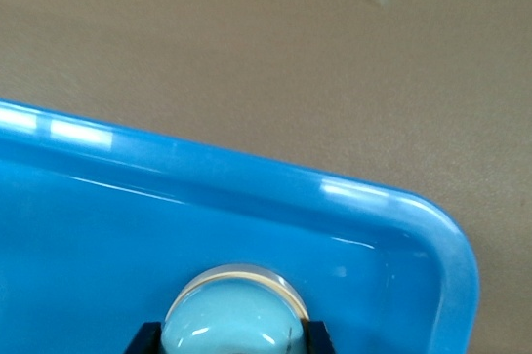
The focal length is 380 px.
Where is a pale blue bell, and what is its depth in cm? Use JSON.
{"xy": [235, 322], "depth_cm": 13.2}
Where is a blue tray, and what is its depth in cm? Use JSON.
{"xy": [61, 229], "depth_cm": 16.5}
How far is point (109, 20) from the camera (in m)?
0.165
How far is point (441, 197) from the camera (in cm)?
16.5
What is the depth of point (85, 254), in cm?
16.6
